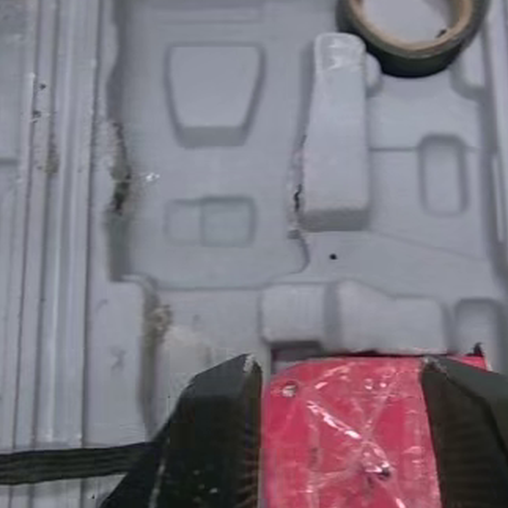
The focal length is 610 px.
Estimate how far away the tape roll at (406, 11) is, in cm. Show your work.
Physical size: about 4.0 cm
Opposite edges: (338, 11), (482, 11)
Apparent size = 482 - 338 = 144 px
Distance = focal length * physical size / apparent size = 610 * 4.0 / 144 = 16.9 cm
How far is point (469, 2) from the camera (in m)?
0.171
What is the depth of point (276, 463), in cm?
13.5
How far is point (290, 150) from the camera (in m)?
0.171
